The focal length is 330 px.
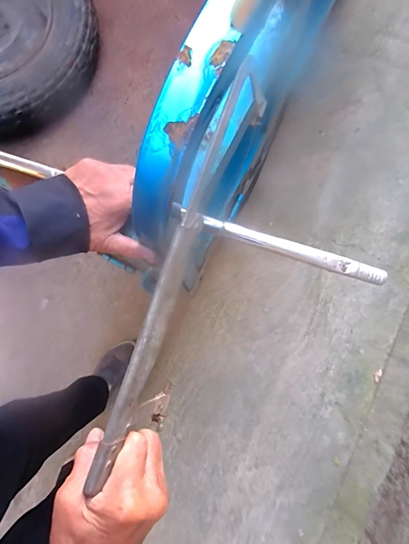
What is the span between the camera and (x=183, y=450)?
116.6 centimetres

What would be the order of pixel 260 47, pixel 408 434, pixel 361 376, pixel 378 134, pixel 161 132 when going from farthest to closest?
pixel 378 134, pixel 361 376, pixel 408 434, pixel 260 47, pixel 161 132

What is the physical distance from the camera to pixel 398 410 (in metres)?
1.123

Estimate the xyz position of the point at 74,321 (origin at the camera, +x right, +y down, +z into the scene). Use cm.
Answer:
(-48.0, 18.3, 122.8)

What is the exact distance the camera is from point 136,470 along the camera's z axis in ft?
0.861

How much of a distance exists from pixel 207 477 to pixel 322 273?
834 millimetres

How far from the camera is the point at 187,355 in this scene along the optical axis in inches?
47.47

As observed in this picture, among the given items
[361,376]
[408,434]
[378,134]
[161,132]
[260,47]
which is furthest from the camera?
[378,134]

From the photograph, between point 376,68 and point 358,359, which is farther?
point 376,68

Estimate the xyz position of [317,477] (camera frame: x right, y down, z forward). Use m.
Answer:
(0.375, 0.681, 1.114)

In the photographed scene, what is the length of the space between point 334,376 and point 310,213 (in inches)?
23.79

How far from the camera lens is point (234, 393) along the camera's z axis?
116.2 cm

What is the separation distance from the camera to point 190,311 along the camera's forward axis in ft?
4.013

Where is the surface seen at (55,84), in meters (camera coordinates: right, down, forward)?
(-0.306, -0.386, 0.676)

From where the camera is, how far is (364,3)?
1.483 meters

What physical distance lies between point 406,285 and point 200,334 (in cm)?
79.4

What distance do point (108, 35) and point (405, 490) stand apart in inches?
55.39

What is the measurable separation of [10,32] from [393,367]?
1.452 metres

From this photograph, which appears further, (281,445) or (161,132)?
(281,445)

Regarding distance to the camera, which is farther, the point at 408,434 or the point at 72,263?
the point at 72,263

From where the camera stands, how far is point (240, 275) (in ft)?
4.078

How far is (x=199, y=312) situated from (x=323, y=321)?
0.458m

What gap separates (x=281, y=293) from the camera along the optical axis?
123.9 centimetres
